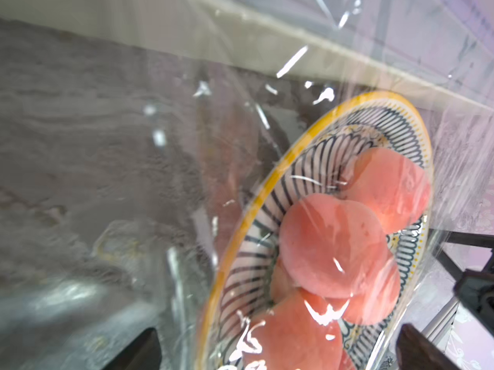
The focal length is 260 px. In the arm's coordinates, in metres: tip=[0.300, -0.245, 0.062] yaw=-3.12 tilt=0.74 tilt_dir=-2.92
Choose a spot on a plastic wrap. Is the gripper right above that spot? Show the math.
Plastic wrap: pixel (193, 123)
Going straight down, the gripper lands at: (227, 286)
Offset right in the picture ≈ -0.003 m
Offset up in the picture ≈ 0.069 m
Picture right, in the arm's axes = (cos(yaw), sin(yaw)) = (cos(-3.12), sin(-3.12)) = (-1.000, -0.022)
Picture up, in the arm's axes = (-sin(yaw), cos(yaw)) = (0.022, -1.000)
Move = offset right × picture right + offset up × picture up = -0.003 × (-1.000, -0.022) + 0.069 × (0.022, -1.000) = (0.005, -0.069) m
Target = tip + move = (0.300, -0.245) + (0.005, -0.069) = (0.305, -0.314) m
Length of the move = √(0.005² + (-0.069)²) = 0.069 m
Lined up (within 0.02 m)? 0.069 ≥ 0.02, so no
